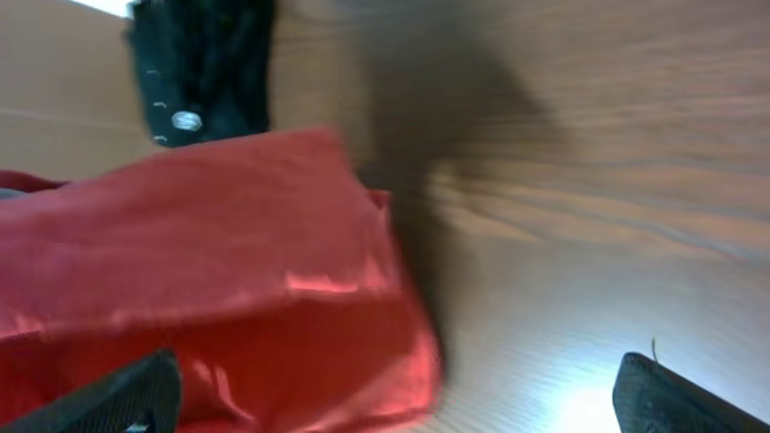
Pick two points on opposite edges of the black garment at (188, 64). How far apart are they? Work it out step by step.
True span ≈ 17.5 cm
Edges: (135, 64), (268, 64)
Span in pixels = 268 - 135 = 133 px
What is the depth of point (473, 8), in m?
0.35
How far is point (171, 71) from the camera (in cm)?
50.8
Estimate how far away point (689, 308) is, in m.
0.25
